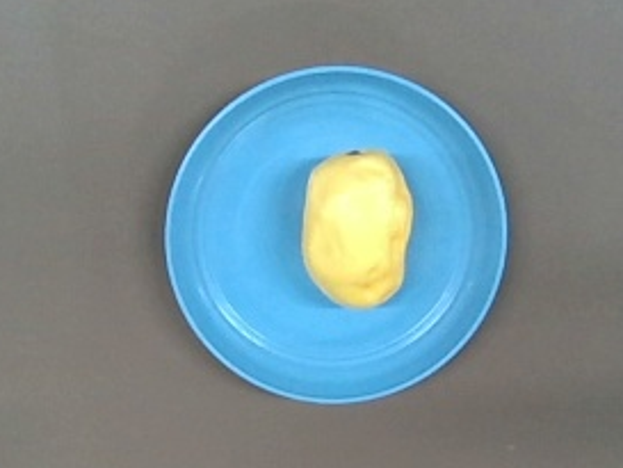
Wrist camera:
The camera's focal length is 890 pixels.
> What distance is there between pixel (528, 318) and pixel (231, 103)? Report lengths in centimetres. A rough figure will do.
22
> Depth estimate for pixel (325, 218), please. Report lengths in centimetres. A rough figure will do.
48
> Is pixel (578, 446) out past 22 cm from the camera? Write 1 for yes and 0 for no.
1
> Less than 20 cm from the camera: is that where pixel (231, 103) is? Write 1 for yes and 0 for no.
0
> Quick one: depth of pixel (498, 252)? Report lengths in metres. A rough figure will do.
0.52
